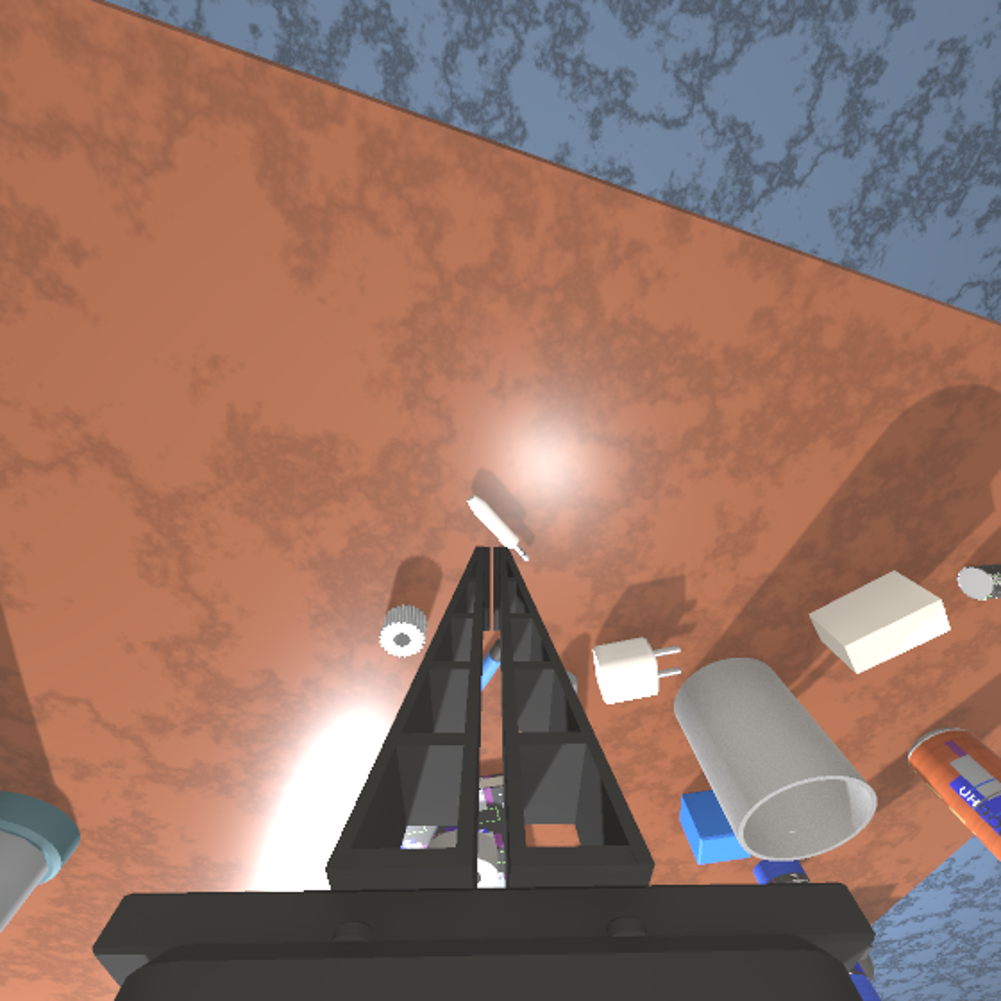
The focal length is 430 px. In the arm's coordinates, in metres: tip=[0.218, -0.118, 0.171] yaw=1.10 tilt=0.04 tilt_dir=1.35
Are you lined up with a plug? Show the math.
Plug: at (496, 524)
Spot straight below the gripper: (485, 471)
Error right in the picture: about 0.006 m
Error up in the picture: about -0.029 m
Picture right, in the arm's axes = (cos(yaw), sin(yaw)) = (cos(1.10), sin(1.10)) = (0.454, 0.891)
Picture up, in the arm's axes = (-sin(yaw), cos(yaw)) = (-0.891, 0.454)
Move = error right * picture right + error up * picture up = 0.006 * (0.454, 0.891) + (-0.029) * (-0.891, 0.454) = (0.029, -0.008) m
Goal = tip + move = (0.218, -0.118) + (0.029, -0.008) = (0.247, -0.126) m
Length of the move = sqrt(0.029^2 + (-0.008)^2) = 0.030 m
Lined up (within 0.02 m)? 0.030 >= 0.02, so no
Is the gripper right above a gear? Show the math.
Gear: at (403, 622)
Spot straight below the gripper: (485, 471)
Error right in the picture: about -0.049 m
Error up in the picture: about -0.088 m
Picture right, in the arm's axes = (cos(yaw), sin(yaw)) = (cos(1.10), sin(1.10)) = (0.454, 0.891)
Picture up, in the arm's axes = (-sin(yaw), cos(yaw)) = (-0.891, 0.454)
Move = error right * picture right + error up * picture up = -0.049 * (0.454, 0.891) + (-0.088) * (-0.891, 0.454) = (0.056, -0.084) m
Goal = tip + move = (0.218, -0.118) + (0.056, -0.084) = (0.274, -0.202) m
Length of the move = sqrt(0.056^2 + (-0.084)^2) = 0.101 m
Lined up (within 0.02 m)? 0.101 >= 0.02, so no
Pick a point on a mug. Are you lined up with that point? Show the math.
Mug: at (769, 758)
Spot straight below the gripper: (485, 471)
Error right in the picture: about 0.156 m
Error up in the picture: about -0.147 m
Picture right, in the arm's axes = (cos(yaw), sin(yaw)) = (cos(1.10), sin(1.10)) = (0.454, 0.891)
Picture up, in the arm's axes = (-sin(yaw), cos(yaw)) = (-0.891, 0.454)
Move = error right * picture right + error up * picture up = 0.156 * (0.454, 0.891) + (-0.147) * (-0.891, 0.454) = (0.202, 0.072) m
Goal = tip + move = (0.218, -0.118) + (0.202, 0.072) = (0.420, -0.046) m
Length of the move = sqrt(0.202^2 + 0.072^2) = 0.214 m
Lined up (within 0.02 m)? 0.214 >= 0.02, so no
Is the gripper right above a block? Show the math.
Block: at (880, 621)
Spot straight below the gripper: (485, 471)
Error right in the picture: about 0.239 m
Error up in the picture: about -0.090 m
Picture right, in the arm's axes = (cos(yaw), sin(yaw)) = (cos(1.10), sin(1.10)) = (0.454, 0.891)
Picture up, in the arm's axes = (-sin(yaw), cos(yaw)) = (-0.891, 0.454)
Move = error right * picture right + error up * picture up = 0.239 * (0.454, 0.891) + (-0.090) * (-0.891, 0.454) = (0.189, 0.172) m
Goal = tip + move = (0.218, -0.118) + (0.189, 0.172) = (0.407, 0.054) m
Length of the move = sqrt(0.189^2 + 0.172^2) = 0.256 m
Lined up (within 0.02 m)? 0.256 >= 0.02, so no
